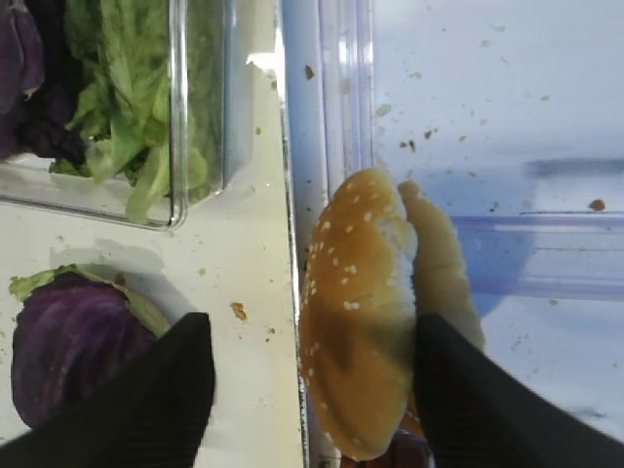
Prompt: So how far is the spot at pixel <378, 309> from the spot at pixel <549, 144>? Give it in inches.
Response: 4.7 in

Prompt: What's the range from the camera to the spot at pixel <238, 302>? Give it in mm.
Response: 250 mm

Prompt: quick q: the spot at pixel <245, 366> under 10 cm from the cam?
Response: No

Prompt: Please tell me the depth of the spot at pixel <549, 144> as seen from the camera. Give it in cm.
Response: 19.3 cm

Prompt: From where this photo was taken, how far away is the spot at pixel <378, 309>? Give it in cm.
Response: 12.0 cm

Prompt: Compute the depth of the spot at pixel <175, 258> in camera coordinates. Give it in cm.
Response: 25.6 cm

